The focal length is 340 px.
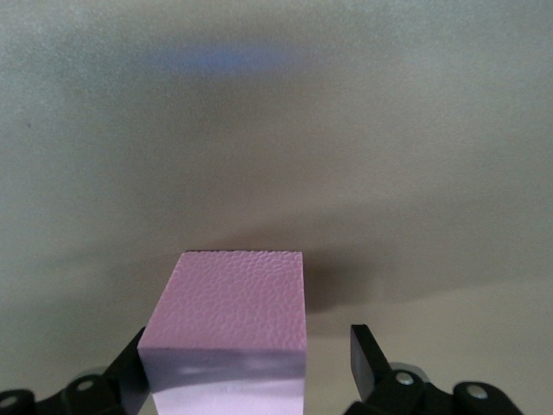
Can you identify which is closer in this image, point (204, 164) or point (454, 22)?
point (454, 22)

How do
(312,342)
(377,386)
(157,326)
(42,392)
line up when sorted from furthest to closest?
(42,392)
(312,342)
(157,326)
(377,386)

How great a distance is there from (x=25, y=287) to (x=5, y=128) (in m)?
0.09

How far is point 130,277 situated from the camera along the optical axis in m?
0.18

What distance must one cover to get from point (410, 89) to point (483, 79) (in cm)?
2.6

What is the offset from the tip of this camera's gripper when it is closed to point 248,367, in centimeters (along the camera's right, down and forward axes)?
(0.0, -0.2, -4.3)

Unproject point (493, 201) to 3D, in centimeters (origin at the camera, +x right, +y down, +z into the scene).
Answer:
(9.5, -0.3, 14.7)

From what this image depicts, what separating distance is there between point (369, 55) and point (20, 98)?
13.6cm

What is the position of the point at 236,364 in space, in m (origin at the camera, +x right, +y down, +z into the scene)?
(-0.015, 0.056, 0.120)

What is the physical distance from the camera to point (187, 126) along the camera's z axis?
135mm

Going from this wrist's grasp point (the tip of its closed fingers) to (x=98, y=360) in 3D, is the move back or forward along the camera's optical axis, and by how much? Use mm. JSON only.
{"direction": "forward", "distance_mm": 47}

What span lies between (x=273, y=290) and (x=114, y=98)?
0.328 ft

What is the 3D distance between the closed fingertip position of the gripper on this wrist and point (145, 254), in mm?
67

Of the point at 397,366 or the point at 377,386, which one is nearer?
the point at 377,386

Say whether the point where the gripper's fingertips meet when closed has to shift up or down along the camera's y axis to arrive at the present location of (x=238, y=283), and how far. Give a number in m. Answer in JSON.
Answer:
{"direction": "up", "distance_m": 0.028}

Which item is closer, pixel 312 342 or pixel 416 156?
pixel 416 156

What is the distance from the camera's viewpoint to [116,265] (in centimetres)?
17.3

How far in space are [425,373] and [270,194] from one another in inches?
6.20

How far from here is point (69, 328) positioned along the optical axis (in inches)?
7.77

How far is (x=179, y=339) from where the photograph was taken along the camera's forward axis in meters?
0.12

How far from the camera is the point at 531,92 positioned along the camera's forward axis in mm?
124

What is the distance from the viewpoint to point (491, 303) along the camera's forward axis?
177 mm

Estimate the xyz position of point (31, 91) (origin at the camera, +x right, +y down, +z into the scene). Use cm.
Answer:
(-9.7, -4.6, 12.9)

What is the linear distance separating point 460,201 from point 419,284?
0.163 ft

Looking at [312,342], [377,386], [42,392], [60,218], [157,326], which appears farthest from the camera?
[42,392]

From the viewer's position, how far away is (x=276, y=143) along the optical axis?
0.450 ft

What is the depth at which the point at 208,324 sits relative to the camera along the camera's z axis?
0.13 m
